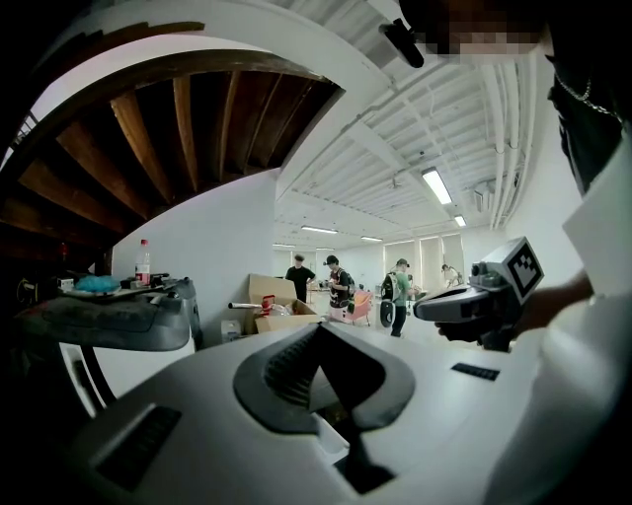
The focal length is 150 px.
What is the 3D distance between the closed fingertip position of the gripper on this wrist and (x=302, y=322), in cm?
104.3

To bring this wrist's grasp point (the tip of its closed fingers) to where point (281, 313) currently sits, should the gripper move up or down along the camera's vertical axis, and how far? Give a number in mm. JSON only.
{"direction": "down", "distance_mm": 435}

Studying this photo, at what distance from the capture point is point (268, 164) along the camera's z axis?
5.457ft

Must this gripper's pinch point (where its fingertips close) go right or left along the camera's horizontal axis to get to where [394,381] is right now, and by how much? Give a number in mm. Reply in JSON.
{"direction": "right", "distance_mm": 27}

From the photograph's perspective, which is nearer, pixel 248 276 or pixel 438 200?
pixel 248 276

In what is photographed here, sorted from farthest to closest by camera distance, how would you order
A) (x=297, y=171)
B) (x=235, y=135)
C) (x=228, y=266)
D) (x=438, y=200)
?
(x=438, y=200) > (x=297, y=171) > (x=228, y=266) > (x=235, y=135)

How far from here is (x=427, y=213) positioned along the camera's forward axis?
11.055 ft

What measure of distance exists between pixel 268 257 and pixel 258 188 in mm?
870

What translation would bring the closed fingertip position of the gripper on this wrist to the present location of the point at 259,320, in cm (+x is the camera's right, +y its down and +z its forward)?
(-40.4, 42.8, 83.4)

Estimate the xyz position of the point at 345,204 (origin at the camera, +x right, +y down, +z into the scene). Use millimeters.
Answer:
(668, -1074, 3302)

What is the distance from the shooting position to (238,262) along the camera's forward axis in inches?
60.56

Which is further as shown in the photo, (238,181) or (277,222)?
(277,222)

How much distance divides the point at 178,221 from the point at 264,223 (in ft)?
3.111

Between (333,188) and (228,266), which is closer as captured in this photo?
(228,266)

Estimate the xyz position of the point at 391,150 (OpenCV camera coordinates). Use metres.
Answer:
(0.902, -1.210, 1.468)

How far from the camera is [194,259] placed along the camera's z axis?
1.248 metres

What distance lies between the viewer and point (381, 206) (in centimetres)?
331.9

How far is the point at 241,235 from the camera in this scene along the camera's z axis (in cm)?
156.7

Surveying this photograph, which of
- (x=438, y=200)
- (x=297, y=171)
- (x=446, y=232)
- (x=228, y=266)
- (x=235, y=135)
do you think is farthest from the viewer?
(x=446, y=232)

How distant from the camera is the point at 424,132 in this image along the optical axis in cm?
116.0

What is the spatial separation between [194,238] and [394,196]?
3380mm

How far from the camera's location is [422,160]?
1608 millimetres

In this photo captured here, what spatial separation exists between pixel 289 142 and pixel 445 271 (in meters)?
5.723

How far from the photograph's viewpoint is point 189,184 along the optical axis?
1055mm

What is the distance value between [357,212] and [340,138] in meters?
2.647

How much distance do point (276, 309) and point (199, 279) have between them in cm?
89.7

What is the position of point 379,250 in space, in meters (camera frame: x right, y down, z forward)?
(2.628, -0.045, 5.866)
